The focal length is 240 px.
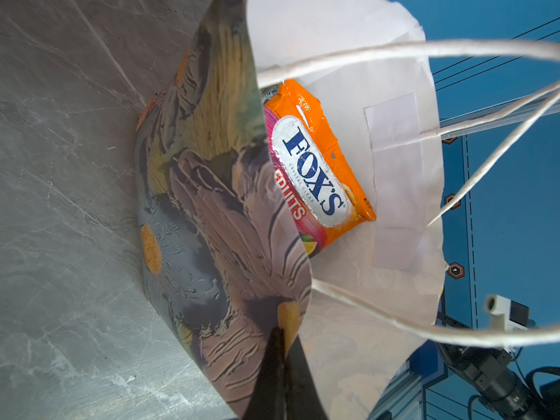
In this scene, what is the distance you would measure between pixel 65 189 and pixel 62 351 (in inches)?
5.81

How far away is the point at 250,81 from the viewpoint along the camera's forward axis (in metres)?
0.068

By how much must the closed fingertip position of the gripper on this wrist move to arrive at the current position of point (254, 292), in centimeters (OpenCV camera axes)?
(-1.3, -1.8, 0.0)

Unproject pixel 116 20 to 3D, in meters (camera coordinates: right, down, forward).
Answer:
(-0.187, -0.205, 0.273)

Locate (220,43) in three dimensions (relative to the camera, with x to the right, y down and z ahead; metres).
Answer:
(-0.019, -0.049, 0.075)

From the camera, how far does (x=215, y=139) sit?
8.9cm

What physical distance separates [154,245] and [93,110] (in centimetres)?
17.2

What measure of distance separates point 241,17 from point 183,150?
67mm

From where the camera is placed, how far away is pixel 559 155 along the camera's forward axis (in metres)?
0.601

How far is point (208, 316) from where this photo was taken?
131 millimetres

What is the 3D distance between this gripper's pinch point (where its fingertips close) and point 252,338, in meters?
0.017

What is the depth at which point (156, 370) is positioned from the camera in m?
0.282

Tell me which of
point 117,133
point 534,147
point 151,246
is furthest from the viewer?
point 534,147

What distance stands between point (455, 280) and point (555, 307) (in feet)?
0.747

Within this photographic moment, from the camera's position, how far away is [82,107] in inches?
9.89

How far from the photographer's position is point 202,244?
12.2cm

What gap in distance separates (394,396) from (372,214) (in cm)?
69.6

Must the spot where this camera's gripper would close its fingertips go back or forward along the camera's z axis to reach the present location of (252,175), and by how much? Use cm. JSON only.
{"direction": "back", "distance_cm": 1.9}

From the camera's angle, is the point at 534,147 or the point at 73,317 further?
the point at 534,147

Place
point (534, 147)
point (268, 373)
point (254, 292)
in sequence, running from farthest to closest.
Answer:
1. point (534, 147)
2. point (254, 292)
3. point (268, 373)

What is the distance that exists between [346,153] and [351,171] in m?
0.017

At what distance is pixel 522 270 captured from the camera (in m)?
0.648

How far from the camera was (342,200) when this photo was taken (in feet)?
0.739

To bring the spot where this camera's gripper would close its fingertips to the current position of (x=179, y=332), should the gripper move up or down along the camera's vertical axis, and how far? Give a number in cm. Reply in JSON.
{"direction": "down", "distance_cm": 3.1}

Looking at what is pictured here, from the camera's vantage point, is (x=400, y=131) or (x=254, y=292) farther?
(x=400, y=131)

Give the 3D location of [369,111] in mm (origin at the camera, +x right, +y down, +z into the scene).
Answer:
(74, -76, 191)

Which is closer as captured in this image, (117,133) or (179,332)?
(179,332)
